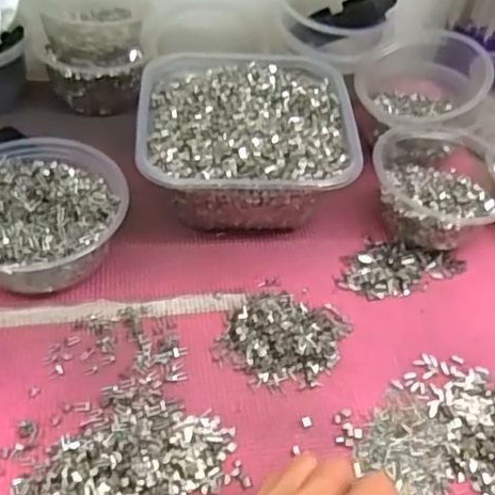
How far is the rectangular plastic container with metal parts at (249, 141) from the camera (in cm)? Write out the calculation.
Endpoints: (134, 147), (361, 147)
Physical size: about 19.5 cm
Size in pixels = 361 - 134 = 227 px
Focal length: about 640 px
Distance = focal length * physical size / size in pixels = 640 * 19.5 / 227 = 55.0 cm
